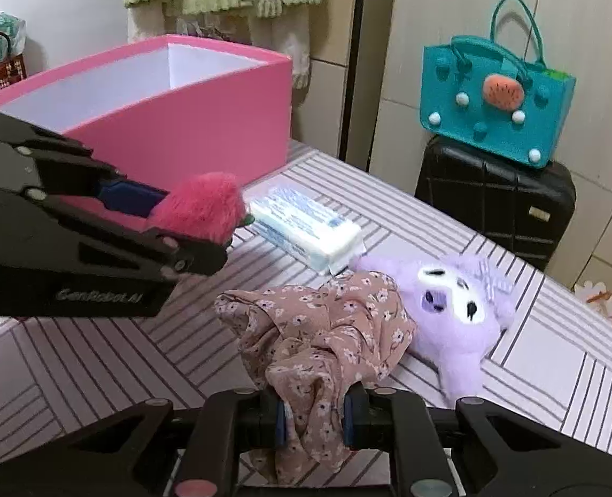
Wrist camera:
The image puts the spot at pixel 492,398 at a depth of 199 mm.
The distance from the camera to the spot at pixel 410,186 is 1092 mm.
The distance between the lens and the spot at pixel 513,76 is 622 mm.
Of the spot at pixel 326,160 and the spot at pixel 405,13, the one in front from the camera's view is the spot at pixel 326,160.
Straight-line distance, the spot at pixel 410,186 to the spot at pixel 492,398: 948 mm.
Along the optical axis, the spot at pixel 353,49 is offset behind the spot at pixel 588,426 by 583 mm.
